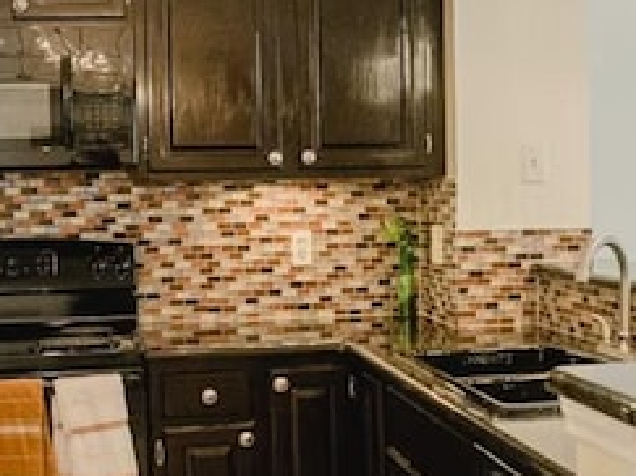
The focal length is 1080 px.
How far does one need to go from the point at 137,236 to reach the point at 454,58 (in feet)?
3.89

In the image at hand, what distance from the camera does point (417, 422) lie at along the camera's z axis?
258 centimetres

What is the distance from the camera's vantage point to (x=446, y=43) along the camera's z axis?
3.37 m

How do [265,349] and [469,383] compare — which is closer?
[469,383]

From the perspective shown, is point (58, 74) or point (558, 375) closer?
point (558, 375)

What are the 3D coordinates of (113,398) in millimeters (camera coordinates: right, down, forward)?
(-551, 437, 2996)

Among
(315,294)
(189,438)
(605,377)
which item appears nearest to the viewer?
(605,377)

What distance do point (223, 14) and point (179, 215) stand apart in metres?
0.71

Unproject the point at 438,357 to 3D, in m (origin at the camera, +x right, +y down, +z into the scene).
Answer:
(0.33, 0.32, 2.89)

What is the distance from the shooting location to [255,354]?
311 centimetres

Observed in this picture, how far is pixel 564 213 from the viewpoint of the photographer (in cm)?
337

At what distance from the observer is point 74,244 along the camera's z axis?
3.50 m

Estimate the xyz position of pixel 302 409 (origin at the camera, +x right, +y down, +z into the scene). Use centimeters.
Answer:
(-4, 49, 314)

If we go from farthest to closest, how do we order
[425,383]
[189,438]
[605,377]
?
[189,438], [425,383], [605,377]

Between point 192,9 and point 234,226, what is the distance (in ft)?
2.47

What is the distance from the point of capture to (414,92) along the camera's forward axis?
133 inches

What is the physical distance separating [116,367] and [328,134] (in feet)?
3.11

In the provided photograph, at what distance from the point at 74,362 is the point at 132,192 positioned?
2.52 ft

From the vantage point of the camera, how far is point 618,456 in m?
1.27

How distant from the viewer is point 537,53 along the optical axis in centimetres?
333

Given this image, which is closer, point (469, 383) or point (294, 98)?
point (469, 383)

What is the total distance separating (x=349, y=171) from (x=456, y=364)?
2.49ft

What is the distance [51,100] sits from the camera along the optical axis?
3213 mm
